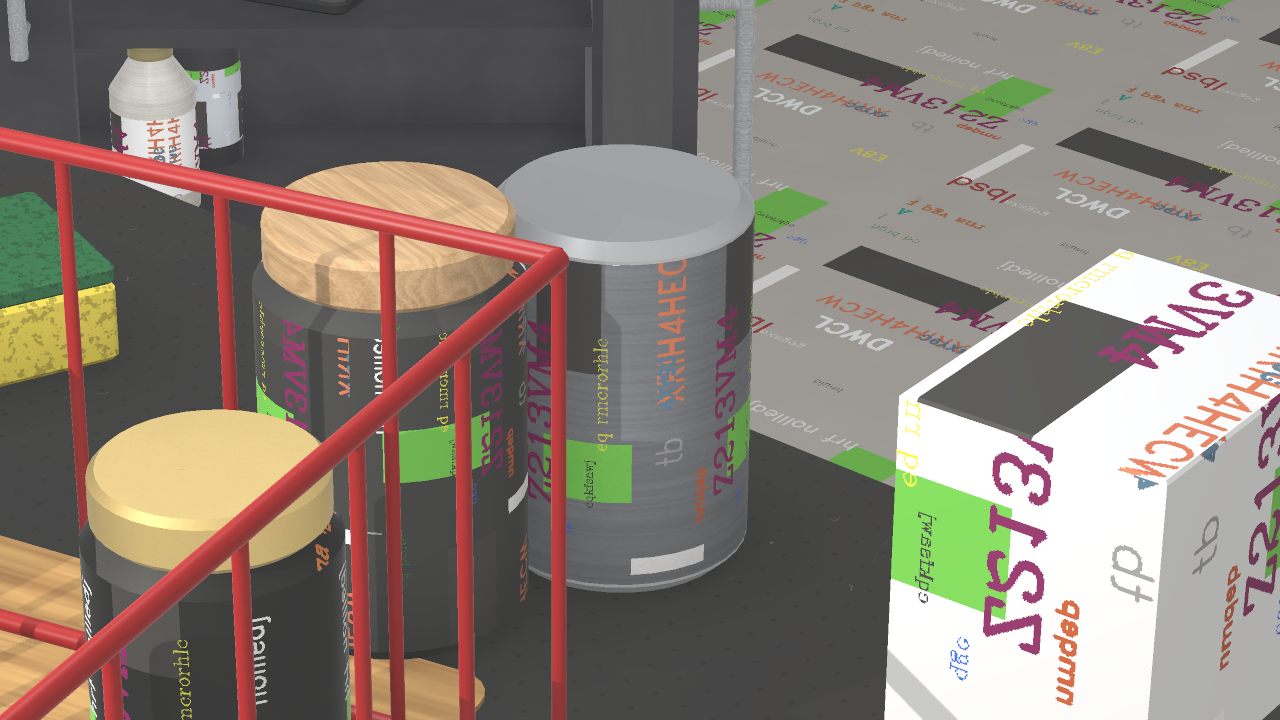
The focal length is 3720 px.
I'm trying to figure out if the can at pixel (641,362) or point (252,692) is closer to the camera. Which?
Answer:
Point (252,692)
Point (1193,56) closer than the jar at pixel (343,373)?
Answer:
No
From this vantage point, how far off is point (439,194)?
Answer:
100.4cm
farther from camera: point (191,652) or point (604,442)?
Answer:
Point (604,442)
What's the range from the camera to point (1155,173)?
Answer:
299.6cm
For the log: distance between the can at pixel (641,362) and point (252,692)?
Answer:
25.0cm
